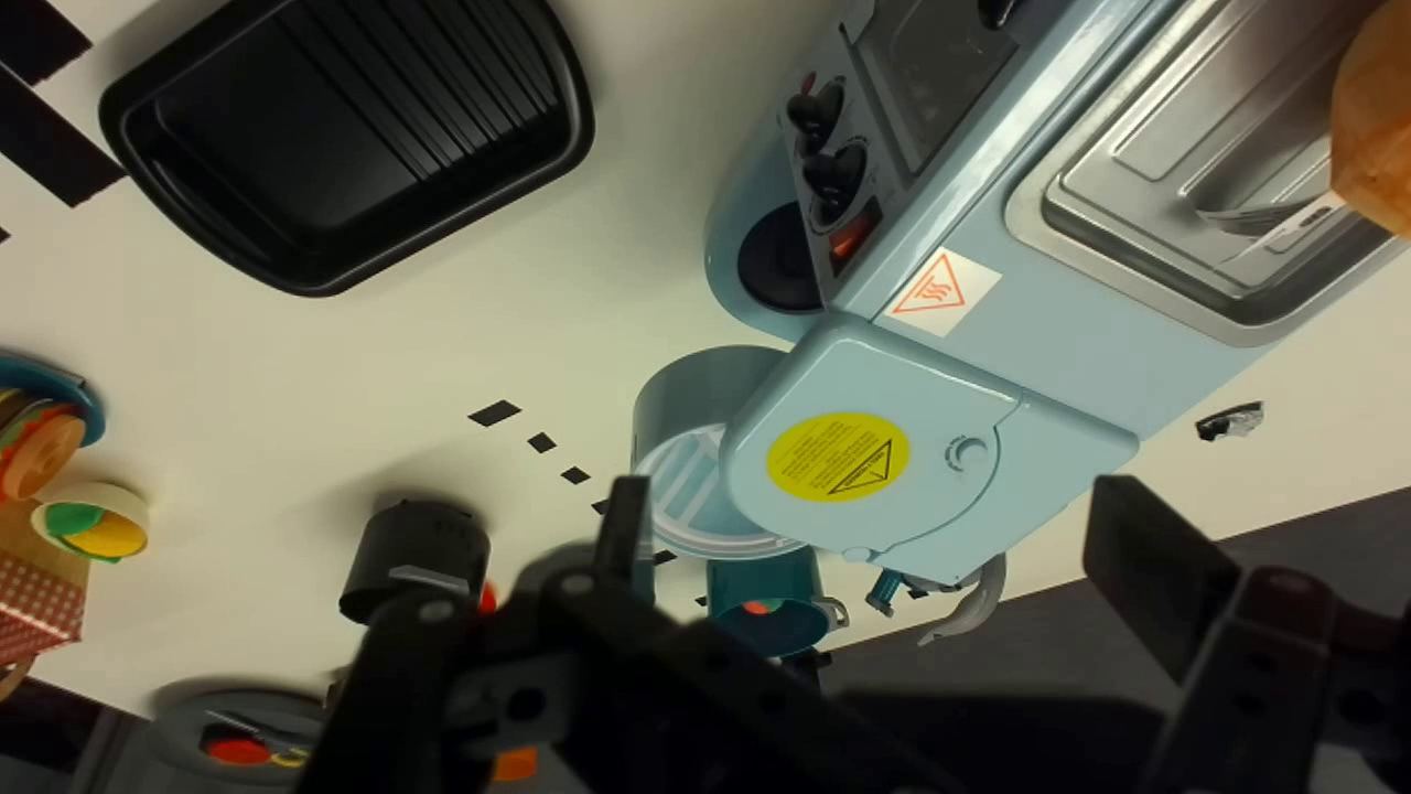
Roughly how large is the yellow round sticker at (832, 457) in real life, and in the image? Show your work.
Physical size ≈ 6.3 cm
Endpoints: (767, 457), (907, 457)
Apparent size = 907 − 767 = 140 px
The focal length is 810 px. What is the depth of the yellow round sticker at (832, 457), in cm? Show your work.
Distance from the camera = focal length × physical size ÷ apparent size = 810 × 6.3 ÷ 140 = 36.5 cm
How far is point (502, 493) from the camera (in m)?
0.709
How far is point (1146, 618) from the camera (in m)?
0.138
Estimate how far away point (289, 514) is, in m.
0.713
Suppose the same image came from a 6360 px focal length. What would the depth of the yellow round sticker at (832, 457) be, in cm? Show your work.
Distance from the camera = focal length × physical size ÷ apparent size = 6360 × 6.3 ÷ 140 = 286.2 cm
